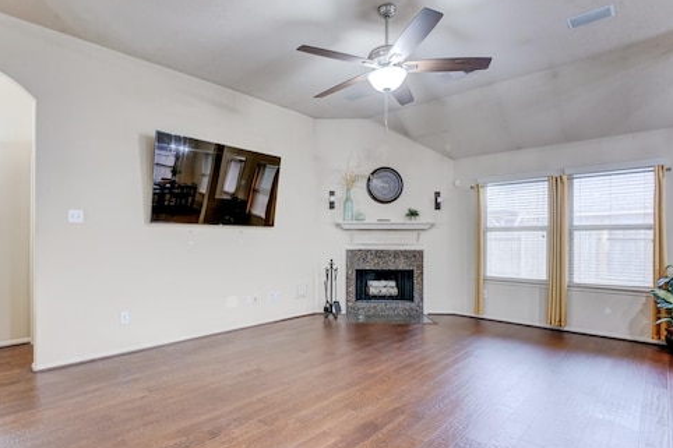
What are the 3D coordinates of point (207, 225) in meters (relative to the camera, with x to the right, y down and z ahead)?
(-1.54, 0.02, 4.50)

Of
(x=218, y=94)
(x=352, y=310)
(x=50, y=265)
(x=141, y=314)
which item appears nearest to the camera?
(x=50, y=265)

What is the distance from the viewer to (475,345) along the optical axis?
4.37m

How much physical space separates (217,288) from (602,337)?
476 cm

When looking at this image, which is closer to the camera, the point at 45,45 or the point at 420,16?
the point at 420,16

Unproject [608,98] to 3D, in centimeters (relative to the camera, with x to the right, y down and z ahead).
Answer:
(295, -137, 453)

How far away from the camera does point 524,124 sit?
17.2ft

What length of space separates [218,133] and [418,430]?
3.78 metres

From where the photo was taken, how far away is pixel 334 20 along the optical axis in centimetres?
326

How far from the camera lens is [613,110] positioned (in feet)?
15.4

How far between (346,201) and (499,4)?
333cm

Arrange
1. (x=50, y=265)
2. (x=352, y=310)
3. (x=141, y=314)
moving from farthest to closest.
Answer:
(x=352, y=310), (x=141, y=314), (x=50, y=265)

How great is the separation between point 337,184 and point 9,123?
4.08 metres

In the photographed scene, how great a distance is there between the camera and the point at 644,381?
11.2 feet

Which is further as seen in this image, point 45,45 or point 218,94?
point 218,94

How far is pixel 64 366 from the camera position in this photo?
3.28 m

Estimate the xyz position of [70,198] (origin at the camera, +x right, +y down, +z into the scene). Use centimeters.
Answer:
(-244, -23, 339)

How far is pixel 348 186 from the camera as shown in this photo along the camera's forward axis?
6.03 metres

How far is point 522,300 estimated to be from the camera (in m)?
5.60

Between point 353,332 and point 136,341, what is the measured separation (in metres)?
2.47

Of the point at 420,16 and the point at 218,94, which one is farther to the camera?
the point at 218,94

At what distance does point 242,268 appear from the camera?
4.90m

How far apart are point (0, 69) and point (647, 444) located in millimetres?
5258
